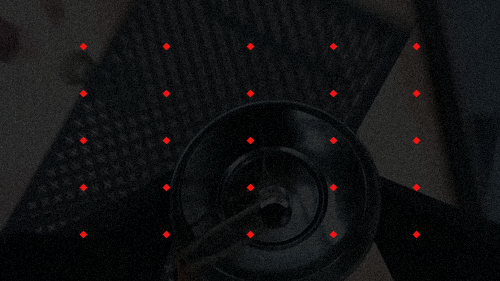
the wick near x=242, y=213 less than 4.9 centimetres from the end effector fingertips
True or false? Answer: true
